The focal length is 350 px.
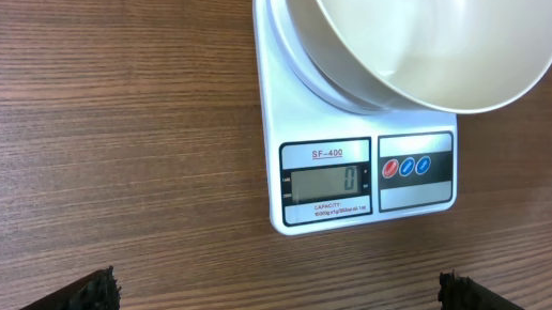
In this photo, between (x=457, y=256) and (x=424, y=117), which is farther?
(x=457, y=256)

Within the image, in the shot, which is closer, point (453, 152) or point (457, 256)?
point (453, 152)

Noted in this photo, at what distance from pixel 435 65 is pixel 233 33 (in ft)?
0.457

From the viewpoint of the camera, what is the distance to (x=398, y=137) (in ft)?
0.813

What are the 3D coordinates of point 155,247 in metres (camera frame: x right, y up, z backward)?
(-0.076, -0.059, -0.219)

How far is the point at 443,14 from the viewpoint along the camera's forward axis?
24.1 cm

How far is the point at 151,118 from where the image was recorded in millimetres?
223

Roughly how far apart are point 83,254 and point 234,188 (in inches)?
3.90

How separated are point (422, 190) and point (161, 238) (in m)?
0.189

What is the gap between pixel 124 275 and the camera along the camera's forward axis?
213 mm

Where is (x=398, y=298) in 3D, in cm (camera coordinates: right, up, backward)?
(9.8, -11.5, -26.8)

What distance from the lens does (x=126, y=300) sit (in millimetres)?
213

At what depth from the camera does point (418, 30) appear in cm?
23.8

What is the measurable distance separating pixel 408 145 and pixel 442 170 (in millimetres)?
38

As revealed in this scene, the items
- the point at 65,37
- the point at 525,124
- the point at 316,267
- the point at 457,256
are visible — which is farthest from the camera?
the point at 525,124

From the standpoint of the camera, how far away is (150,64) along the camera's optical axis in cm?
22.5

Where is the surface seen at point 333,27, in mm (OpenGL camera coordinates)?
(24, 53, -145)

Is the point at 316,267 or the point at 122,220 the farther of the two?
the point at 316,267

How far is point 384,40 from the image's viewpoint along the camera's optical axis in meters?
0.233

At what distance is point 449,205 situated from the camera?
0.265 m

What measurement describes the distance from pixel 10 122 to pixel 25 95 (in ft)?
0.057

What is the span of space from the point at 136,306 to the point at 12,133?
0.125 metres

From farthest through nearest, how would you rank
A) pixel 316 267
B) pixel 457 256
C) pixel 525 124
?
1. pixel 525 124
2. pixel 457 256
3. pixel 316 267
